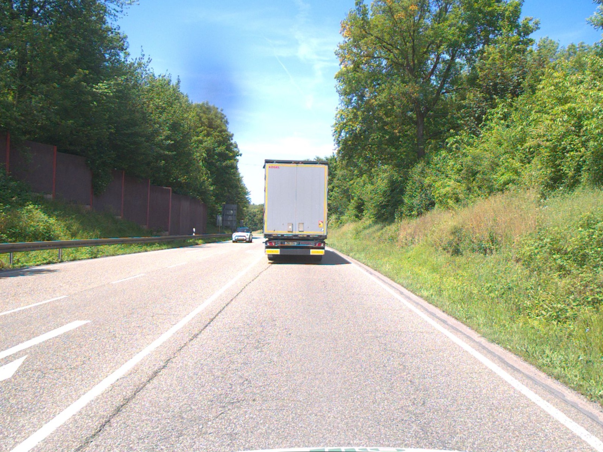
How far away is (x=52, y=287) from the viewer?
585 inches

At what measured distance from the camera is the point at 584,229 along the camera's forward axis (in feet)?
36.2

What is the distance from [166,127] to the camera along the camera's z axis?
159ft

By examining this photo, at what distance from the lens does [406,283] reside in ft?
52.2

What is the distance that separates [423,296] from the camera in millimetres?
13555

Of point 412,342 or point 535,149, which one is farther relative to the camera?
point 535,149

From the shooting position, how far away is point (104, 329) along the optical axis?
29.2 feet

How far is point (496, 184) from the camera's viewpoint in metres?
22.9

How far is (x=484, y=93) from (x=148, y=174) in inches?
1090

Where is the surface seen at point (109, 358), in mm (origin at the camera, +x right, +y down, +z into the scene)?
(-2179, 1436, 7020)

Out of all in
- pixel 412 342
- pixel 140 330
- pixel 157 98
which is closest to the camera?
pixel 412 342

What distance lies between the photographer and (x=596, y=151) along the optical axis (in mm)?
14492

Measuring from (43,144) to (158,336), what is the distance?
30.6m

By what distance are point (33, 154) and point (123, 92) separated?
32.5ft

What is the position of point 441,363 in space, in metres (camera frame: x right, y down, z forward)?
(1.58, 1.48, 6.82)

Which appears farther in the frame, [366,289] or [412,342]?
[366,289]

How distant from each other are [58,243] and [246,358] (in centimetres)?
1984

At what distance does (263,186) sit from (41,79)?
17457mm

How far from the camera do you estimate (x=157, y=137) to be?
47659mm

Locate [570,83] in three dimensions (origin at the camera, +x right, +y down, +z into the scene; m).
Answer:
(8.92, -4.53, 19.87)

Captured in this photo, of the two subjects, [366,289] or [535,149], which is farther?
[535,149]

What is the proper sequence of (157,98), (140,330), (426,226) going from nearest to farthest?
(140,330), (426,226), (157,98)

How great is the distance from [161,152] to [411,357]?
4253cm
